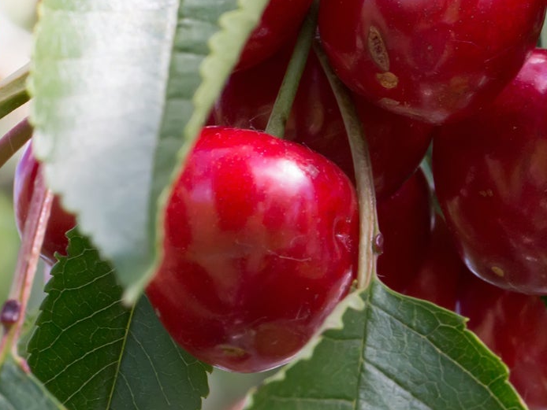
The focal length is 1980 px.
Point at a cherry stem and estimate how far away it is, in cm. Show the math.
Location: (359, 175)
Opposite edges: (318, 46), (372, 280)
Size in pixels = √((372 - 318)² + (280 - 46)²) = 240 px
True size ≈ 2.4 cm
Distance = focal length × true size / size in pixels = 1980 × 2.4 / 240 = 19.8 cm
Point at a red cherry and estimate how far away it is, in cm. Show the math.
Location: (254, 249)
Opposite edges: (225, 367), (281, 140)
Size in pixels = √((281 - 225)² + (367 - 140)²) = 234 px
True size ≈ 2.3 cm
Distance = focal length × true size / size in pixels = 1980 × 2.3 / 234 = 19.5 cm
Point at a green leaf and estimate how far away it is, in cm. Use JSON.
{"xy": [154, 1], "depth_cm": 17.5}
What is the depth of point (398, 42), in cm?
19.5
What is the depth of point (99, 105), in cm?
16.5
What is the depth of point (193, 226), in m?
0.188
